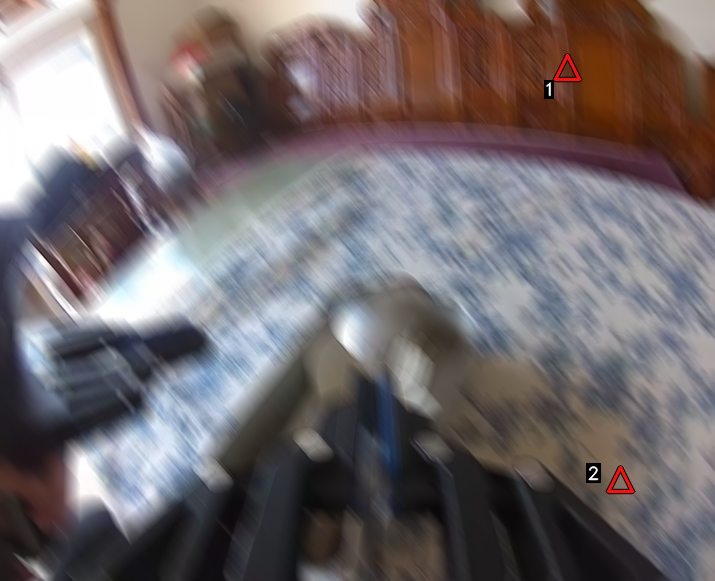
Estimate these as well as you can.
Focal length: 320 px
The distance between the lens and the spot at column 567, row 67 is 29.7 inches.
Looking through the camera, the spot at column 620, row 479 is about 5.5 inches away.
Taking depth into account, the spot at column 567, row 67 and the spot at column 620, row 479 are 49.3 inches apart.
